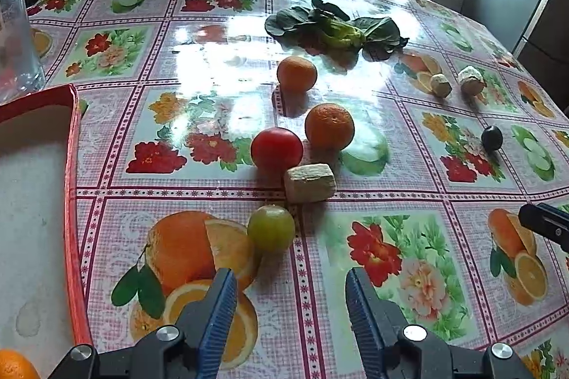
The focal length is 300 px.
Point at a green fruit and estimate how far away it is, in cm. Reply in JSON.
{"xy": [271, 227], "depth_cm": 15.5}
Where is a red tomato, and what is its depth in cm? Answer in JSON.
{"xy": [277, 148], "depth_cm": 18.3}
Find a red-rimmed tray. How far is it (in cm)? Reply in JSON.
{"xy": [68, 189], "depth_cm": 13.3}
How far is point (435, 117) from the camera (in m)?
0.285
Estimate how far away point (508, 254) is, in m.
0.198
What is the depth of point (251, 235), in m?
0.157
